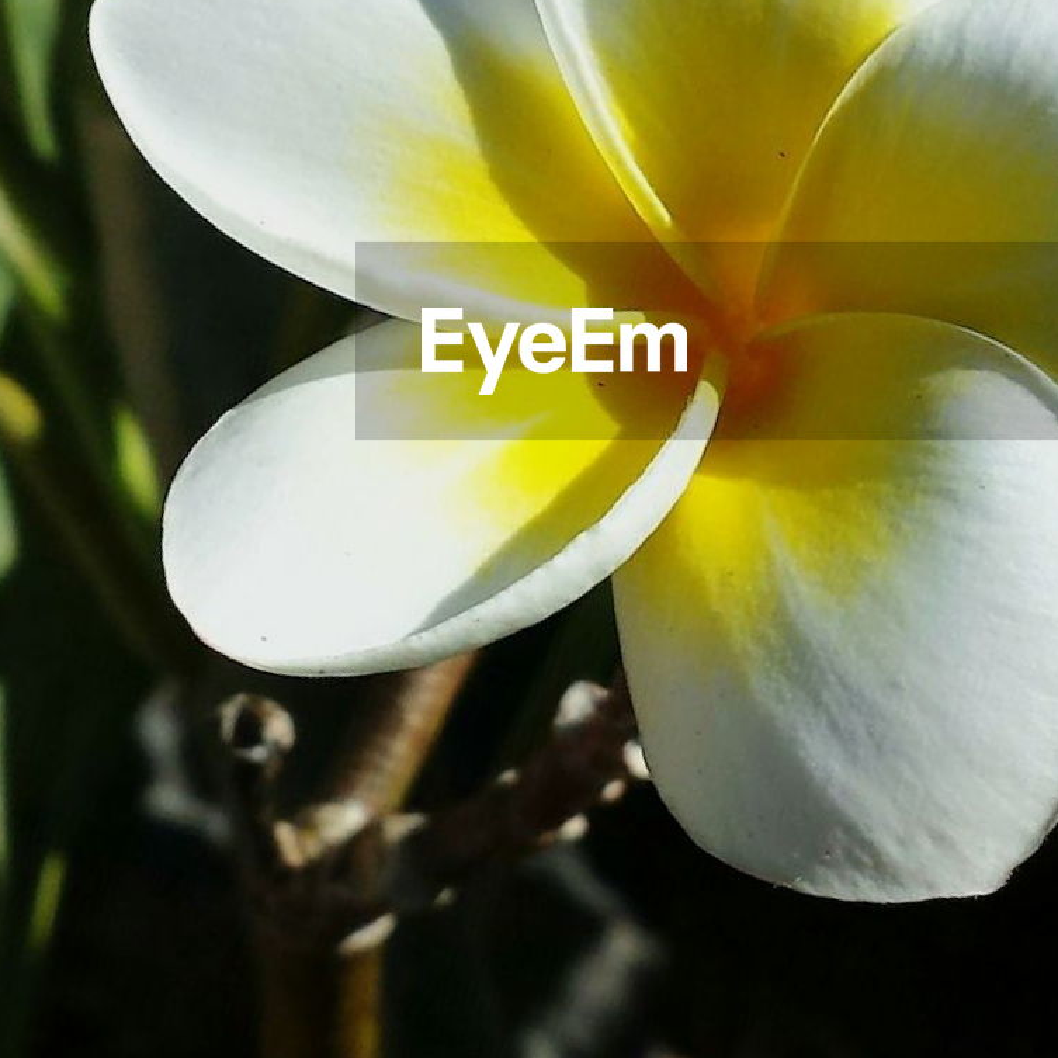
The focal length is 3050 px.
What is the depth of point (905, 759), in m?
0.157
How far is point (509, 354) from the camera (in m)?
0.175
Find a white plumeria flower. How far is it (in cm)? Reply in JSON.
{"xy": [794, 255], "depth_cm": 17.6}
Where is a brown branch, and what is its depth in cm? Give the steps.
Position in the image: (402, 852)
Edge pixels: (255, 869), (639, 762)
Apparent size = √((639 - 255)² + (869 - 762)²) = 399 px
Physical size ≈ 2.8 cm
Depth = focal length · physical size / apparent size = 3050 · 2.8 / 399 = 21.4 cm
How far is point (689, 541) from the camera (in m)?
0.169
